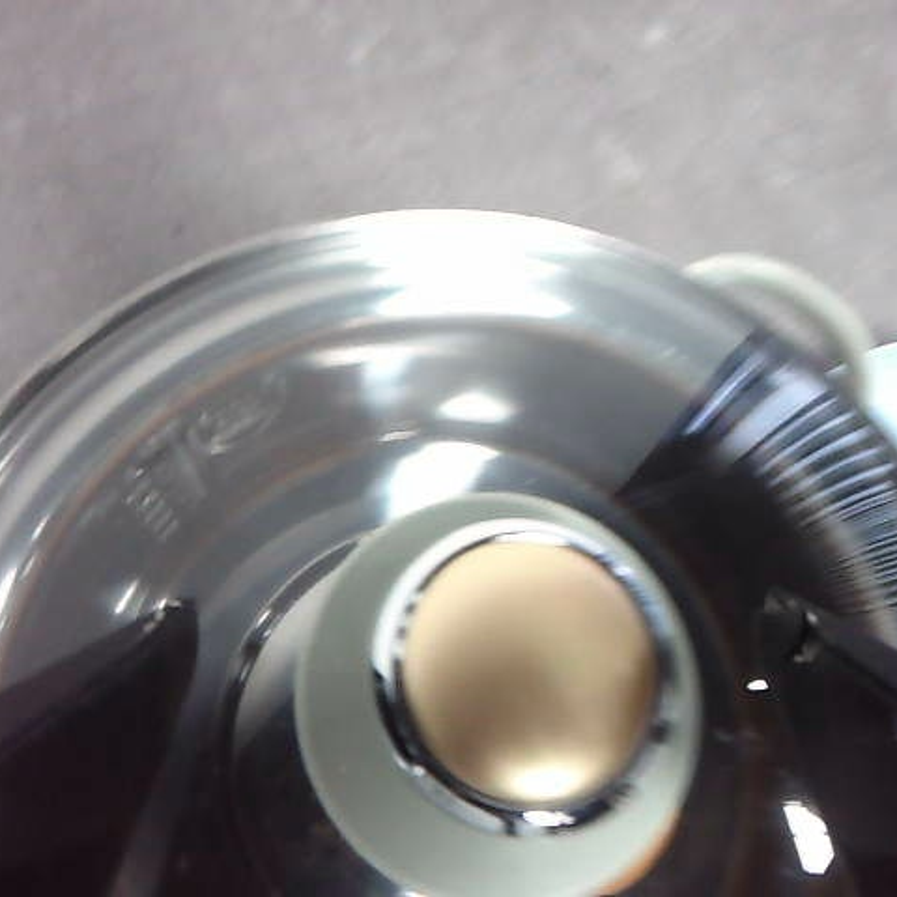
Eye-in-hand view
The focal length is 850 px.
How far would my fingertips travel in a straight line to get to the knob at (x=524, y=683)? 1.2 cm.
